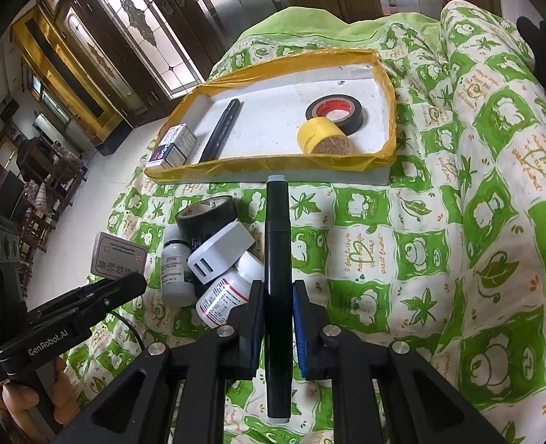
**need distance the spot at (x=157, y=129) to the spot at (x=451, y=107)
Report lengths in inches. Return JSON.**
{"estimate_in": 85.4}

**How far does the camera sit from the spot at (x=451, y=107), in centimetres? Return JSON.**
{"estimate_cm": 16.4}

